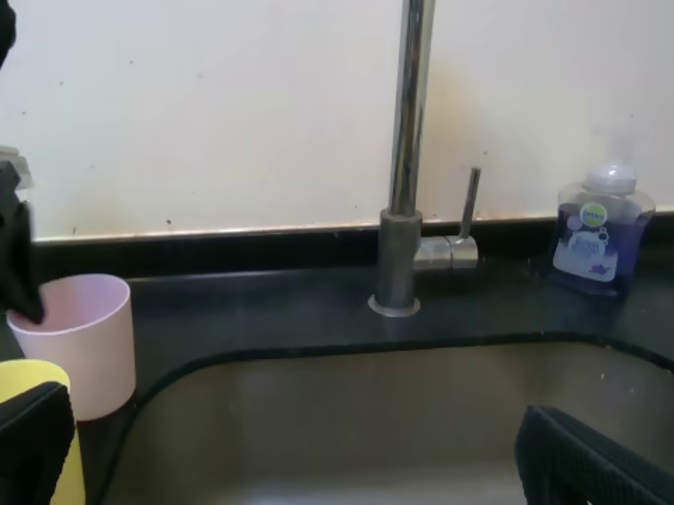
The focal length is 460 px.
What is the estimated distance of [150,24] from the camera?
402 mm

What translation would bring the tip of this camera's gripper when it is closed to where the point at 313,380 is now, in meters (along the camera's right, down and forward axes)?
(-0.012, 0.074, 0.293)

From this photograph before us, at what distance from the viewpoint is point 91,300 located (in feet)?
1.060

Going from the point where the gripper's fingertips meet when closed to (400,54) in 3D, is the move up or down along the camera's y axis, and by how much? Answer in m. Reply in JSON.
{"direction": "up", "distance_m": 0.190}

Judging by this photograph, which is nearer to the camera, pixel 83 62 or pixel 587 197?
pixel 83 62

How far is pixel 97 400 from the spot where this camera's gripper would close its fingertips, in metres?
0.258

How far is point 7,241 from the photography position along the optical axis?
25.4 centimetres

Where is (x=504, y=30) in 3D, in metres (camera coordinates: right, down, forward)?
(0.160, -0.214, 0.458)

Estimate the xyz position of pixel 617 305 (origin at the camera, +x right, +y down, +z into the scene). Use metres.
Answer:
(0.265, 0.050, 0.462)

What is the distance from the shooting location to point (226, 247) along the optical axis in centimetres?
48.1

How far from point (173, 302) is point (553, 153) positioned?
16.89 inches

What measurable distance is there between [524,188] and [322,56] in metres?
0.263

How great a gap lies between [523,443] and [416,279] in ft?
1.263

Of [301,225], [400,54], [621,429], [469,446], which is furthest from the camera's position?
[301,225]

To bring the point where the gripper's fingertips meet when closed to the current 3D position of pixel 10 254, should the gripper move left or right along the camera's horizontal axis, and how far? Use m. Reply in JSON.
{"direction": "left", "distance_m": 0.186}

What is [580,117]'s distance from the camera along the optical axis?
0.505 metres

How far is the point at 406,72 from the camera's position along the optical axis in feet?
1.193

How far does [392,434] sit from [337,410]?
0.196ft

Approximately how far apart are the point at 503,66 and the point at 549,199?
0.159 meters

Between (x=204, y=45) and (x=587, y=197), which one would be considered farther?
(x=587, y=197)

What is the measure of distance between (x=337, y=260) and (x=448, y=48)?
0.237 m

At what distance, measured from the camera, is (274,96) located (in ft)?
1.453

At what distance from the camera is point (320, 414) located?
0.403 metres

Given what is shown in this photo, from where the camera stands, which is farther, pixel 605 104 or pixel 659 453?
pixel 605 104

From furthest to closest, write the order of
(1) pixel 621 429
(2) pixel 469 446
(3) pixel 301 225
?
1. (3) pixel 301 225
2. (2) pixel 469 446
3. (1) pixel 621 429

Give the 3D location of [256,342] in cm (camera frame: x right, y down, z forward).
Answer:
(-6.9, 7.7, 38.6)

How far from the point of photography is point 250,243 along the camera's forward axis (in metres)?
0.483
